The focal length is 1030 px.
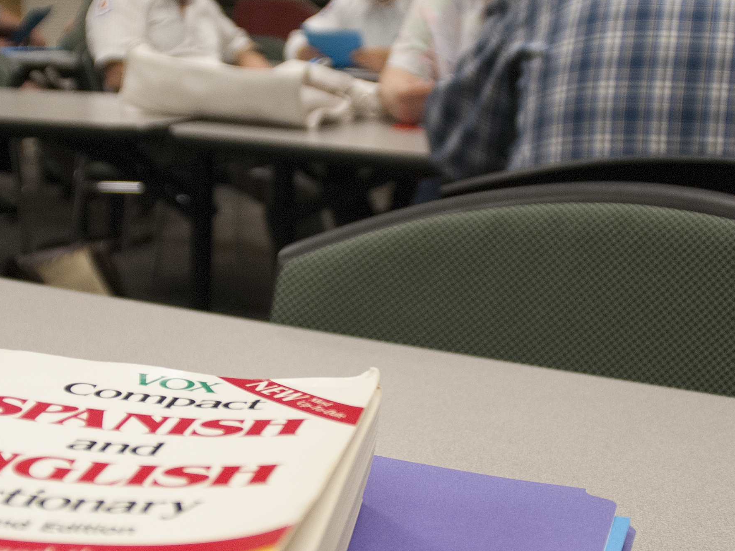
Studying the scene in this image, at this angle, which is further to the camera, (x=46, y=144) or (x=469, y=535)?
(x=46, y=144)

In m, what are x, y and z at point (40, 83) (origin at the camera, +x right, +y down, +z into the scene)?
(-1.64, -0.97, 5.13)

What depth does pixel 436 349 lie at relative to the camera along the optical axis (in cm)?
86

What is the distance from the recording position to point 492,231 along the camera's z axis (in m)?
0.84

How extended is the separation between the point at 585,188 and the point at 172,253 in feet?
12.4

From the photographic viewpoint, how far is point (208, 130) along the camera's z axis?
2.44 metres

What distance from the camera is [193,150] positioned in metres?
2.51

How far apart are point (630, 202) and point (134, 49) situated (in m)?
2.07

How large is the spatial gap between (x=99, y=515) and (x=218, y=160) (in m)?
3.11

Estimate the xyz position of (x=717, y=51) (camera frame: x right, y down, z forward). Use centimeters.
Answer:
(52, -33, 153)

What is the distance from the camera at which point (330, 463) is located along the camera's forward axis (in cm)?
35

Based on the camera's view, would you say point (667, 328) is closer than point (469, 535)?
No

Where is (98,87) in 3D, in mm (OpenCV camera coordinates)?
(-1091, -763, 4139)

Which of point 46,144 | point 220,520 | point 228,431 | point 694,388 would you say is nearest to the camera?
point 220,520

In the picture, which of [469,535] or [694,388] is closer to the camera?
[469,535]

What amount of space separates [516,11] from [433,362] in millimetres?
1133

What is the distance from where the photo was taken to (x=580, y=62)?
1.61 metres

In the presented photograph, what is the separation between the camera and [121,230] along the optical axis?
439 centimetres

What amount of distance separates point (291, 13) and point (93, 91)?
252 cm

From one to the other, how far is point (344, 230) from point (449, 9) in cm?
243

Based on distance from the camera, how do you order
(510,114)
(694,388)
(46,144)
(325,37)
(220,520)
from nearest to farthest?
(220,520)
(694,388)
(510,114)
(325,37)
(46,144)

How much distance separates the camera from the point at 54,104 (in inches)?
114

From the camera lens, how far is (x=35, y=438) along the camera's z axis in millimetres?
383
